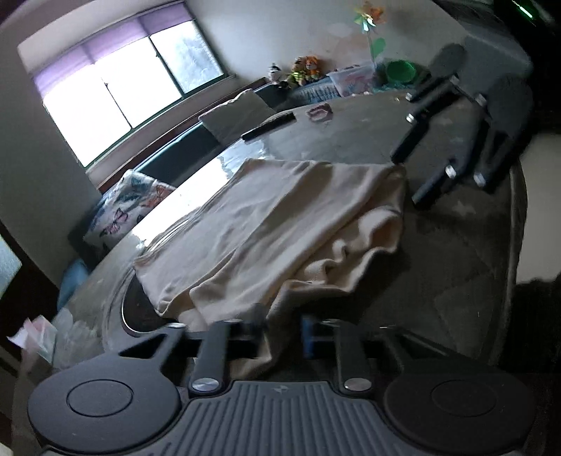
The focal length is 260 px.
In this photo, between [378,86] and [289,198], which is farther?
[378,86]

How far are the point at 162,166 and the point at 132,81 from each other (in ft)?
4.68

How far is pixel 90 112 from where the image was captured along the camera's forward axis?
186.8cm

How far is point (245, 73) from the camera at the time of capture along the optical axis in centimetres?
259.0

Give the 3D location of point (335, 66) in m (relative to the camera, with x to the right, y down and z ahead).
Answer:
(0.479, -1.629, 1.908)

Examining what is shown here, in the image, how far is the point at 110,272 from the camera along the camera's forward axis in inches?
17.97

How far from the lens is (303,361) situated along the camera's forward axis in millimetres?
153

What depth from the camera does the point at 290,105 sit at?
2.28 meters

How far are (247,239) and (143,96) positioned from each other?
116.03 inches

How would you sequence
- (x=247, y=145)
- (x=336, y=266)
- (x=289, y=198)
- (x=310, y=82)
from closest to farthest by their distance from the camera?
1. (x=336, y=266)
2. (x=289, y=198)
3. (x=247, y=145)
4. (x=310, y=82)

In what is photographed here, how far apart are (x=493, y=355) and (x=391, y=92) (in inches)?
24.38

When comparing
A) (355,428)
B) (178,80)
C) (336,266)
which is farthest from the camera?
(178,80)

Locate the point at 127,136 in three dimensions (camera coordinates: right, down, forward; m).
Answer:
(-1.624, -1.156, 2.197)

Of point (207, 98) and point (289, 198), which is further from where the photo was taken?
point (207, 98)

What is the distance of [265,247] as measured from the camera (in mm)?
248

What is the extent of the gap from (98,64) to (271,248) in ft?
10.23

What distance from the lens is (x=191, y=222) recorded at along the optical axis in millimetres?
415

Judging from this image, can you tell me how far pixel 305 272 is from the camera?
0.620ft

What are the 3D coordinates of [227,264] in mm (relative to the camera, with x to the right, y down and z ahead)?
(-53, 17, 246)

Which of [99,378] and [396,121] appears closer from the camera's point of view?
[99,378]

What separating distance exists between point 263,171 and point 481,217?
13.12 inches

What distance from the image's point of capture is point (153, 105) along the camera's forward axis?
2315 millimetres

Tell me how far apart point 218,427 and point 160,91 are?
125.59 inches
